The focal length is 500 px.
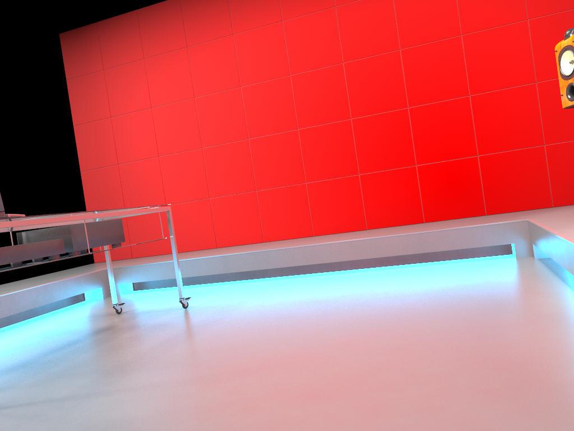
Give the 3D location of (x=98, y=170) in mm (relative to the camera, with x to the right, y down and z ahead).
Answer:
(-2008, -482, 5307)

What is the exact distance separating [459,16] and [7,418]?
4.09m

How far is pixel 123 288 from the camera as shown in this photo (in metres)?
4.41

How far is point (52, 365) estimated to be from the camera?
2.29 m

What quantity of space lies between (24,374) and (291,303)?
55.3 inches

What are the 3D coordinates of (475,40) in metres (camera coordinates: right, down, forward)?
(1.54, -1.43, 4.06)

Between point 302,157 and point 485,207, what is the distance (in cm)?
164

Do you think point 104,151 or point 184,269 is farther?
point 104,151

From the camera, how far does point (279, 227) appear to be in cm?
471

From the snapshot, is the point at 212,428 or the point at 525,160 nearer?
the point at 212,428

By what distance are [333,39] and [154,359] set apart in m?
3.31

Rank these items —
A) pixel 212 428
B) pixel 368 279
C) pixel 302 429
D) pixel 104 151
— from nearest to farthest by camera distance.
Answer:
pixel 302 429
pixel 212 428
pixel 368 279
pixel 104 151

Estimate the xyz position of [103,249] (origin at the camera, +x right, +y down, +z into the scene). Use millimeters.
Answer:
(-1007, 186, 2726)

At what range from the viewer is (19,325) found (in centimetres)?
357

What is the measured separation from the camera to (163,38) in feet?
16.3

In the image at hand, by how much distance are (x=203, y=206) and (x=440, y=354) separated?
141 inches

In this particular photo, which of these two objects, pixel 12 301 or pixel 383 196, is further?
pixel 383 196

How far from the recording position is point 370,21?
14.2 feet

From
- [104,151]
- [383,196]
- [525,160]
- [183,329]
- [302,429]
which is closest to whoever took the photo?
[302,429]

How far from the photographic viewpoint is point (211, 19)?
4.78 meters

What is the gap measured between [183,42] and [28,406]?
12.9 feet

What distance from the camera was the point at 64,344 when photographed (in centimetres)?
271

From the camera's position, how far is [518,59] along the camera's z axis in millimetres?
3972
